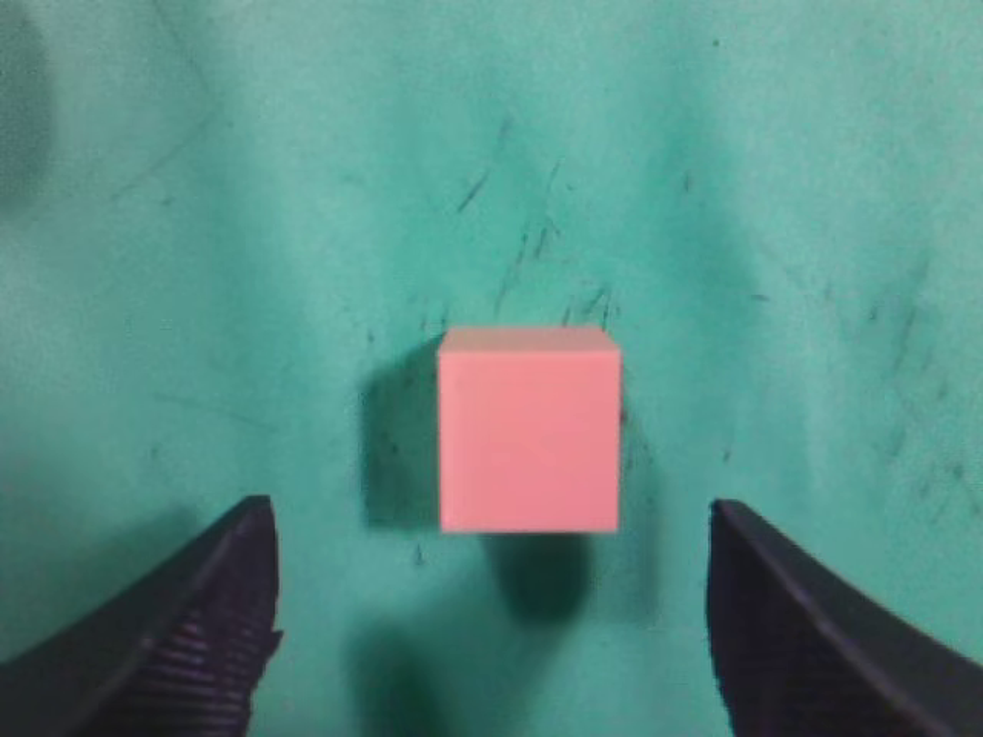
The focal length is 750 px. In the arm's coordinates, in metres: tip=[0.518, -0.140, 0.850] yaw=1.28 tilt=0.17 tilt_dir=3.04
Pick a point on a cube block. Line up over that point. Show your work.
Cube block: pixel (532, 427)
Going straight down, the gripper lands at: (487, 489)
Offset right in the image ≈ 0.007 m
Offset up in the image ≈ 0.011 m
Image right, in the arm's axes = (cos(yaw), sin(yaw)) = (cos(1.28), sin(1.28)) = (0.287, 0.958)
Image up, in the arm's axes = (-sin(yaw), cos(yaw)) = (-0.958, 0.287)
Move = offset right * image right + offset up * image up = 0.007 * (0.287, 0.958) + 0.011 * (-0.958, 0.287) = (-0.009, 0.010) m
New position = tip + move = (0.518, -0.140) + (-0.009, 0.010) = (0.509, -0.130) m
Length of the move = sqrt((-0.009)^2 + 0.010^2) = 0.013 m
Already lined up (within 0.02 m)? 0.013 < 0.02, so yes
